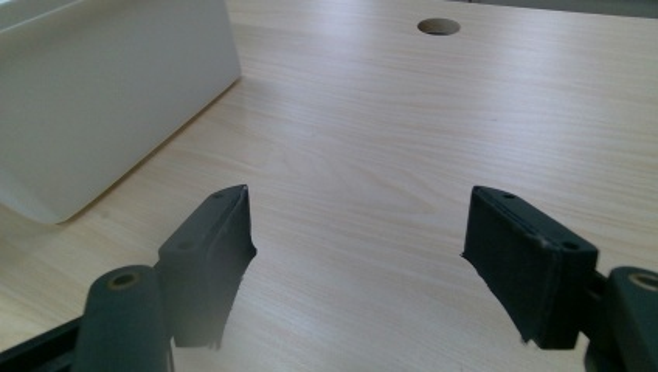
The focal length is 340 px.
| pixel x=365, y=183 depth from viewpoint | 237 millimetres |
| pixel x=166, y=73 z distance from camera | 262 millimetres |
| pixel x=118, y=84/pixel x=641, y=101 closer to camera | pixel x=118, y=84 |
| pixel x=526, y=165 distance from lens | 238 millimetres |
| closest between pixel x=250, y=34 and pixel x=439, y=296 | pixel x=439, y=296 |
